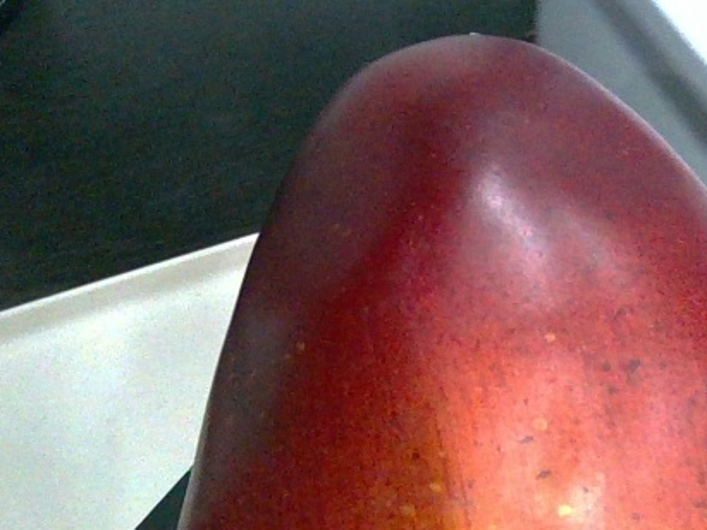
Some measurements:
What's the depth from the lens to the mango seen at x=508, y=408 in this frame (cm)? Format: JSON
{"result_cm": 5.7}
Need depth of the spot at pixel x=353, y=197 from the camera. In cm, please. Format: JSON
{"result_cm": 7.0}
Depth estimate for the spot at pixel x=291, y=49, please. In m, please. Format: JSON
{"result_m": 0.342}
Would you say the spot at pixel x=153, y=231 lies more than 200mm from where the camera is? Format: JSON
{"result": true}
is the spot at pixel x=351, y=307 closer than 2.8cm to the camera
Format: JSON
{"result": false}
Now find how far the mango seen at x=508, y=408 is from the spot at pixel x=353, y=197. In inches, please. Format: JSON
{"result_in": 1.0}
